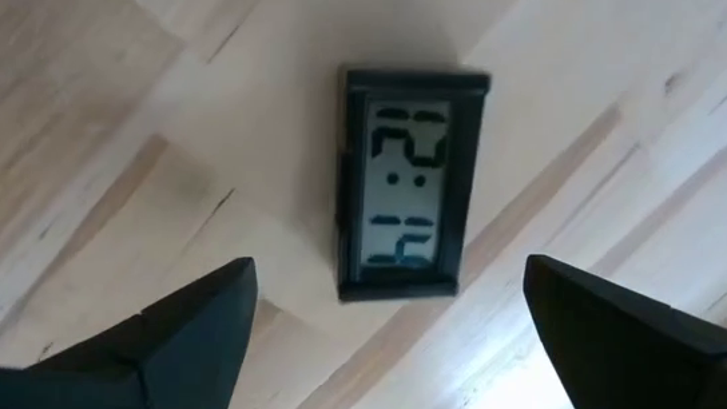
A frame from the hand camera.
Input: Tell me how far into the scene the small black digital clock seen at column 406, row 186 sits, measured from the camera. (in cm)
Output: Estimated at 11.0 centimetres.
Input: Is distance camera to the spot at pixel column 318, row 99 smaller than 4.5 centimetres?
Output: no
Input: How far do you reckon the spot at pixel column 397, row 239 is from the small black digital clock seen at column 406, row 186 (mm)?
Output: About 15 millimetres, straight-line.
